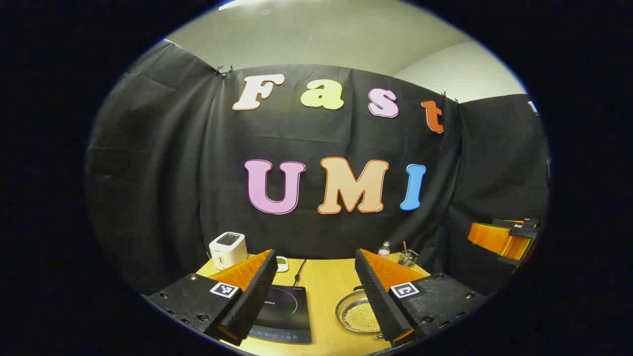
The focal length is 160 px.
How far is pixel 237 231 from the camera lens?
2.303ft

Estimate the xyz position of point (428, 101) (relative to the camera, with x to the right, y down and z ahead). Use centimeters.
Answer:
(71.7, -59.3, 71.0)

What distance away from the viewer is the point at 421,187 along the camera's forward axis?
2.380 feet

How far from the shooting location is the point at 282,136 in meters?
0.700

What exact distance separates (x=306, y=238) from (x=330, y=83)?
92.5cm

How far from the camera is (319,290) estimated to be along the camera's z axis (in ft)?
1.642

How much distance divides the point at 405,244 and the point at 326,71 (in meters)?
1.223

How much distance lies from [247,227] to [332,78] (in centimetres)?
101.2

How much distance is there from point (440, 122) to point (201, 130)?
142.7 cm

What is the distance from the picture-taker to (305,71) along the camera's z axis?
70.3cm

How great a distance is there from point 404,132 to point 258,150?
2.486 ft

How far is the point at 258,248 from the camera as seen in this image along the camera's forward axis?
720 mm

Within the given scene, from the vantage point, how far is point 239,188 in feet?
2.298

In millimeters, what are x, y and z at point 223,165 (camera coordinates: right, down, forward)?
(-476, -92, 693)

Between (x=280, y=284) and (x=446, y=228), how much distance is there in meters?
0.929

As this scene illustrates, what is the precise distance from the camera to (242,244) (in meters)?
0.639

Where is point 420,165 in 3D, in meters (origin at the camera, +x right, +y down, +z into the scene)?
(0.555, -0.099, 0.720)

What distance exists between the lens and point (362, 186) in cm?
71.1
